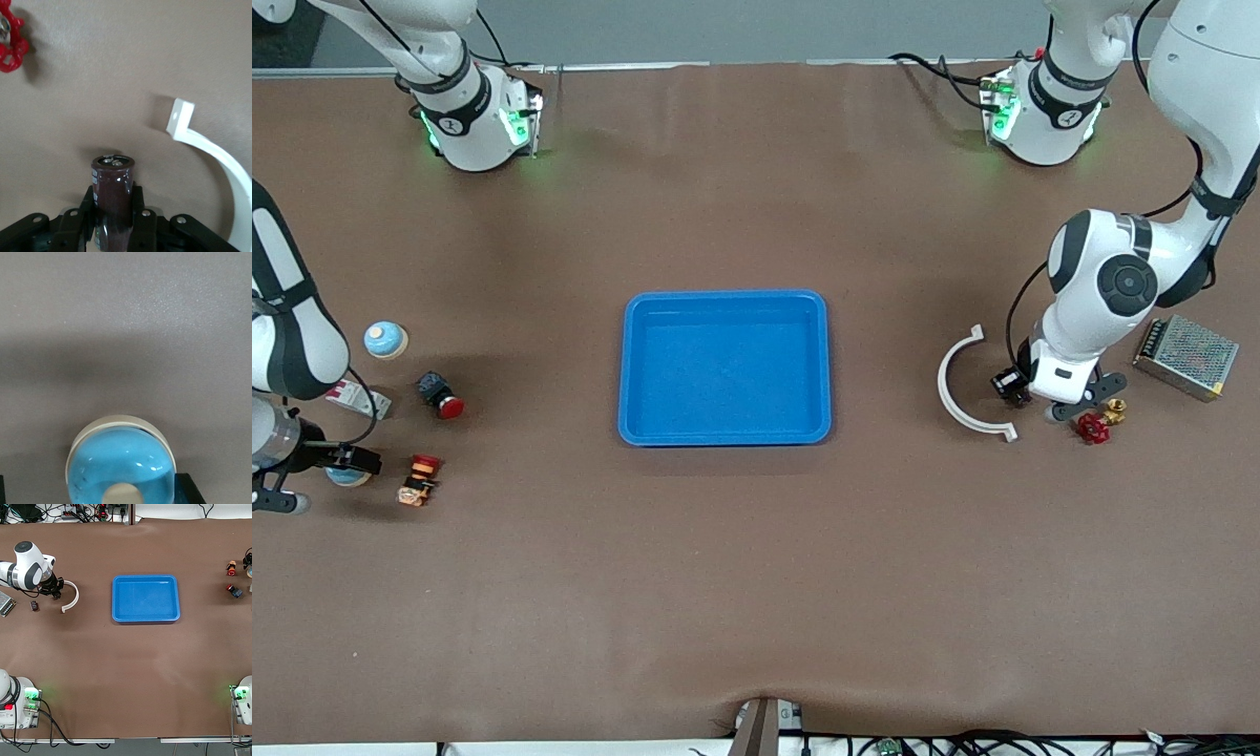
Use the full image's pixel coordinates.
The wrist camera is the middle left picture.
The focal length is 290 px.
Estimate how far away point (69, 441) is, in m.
0.17
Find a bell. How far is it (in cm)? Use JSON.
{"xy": [121, 485], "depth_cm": 13.9}
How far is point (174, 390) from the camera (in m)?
0.17
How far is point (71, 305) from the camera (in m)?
0.16
